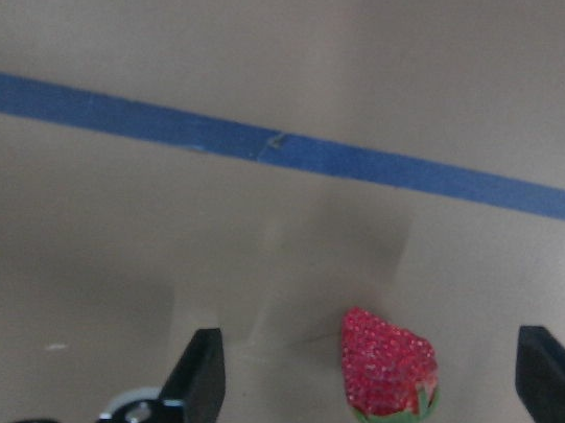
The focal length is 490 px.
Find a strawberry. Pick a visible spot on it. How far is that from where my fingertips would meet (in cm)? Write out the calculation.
Where the fingertips would meet: at (368, 340), depth ≈ 15.9 cm
Strawberry: at (389, 363), depth ≈ 14.3 cm
Ahead = object depth - fingertip depth = 14.3 - 15.9 = -1.6 cm
Right of the fingertips ≈ 0.5 cm
Down from the fingertips ≈ 0.3 cm
Total distance = √(ahead² + right² + down²) = √((-1.6)² + 0.5² + 0.3²) = 1.7 cm
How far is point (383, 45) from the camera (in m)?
0.127
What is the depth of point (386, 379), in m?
0.141
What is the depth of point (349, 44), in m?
0.125
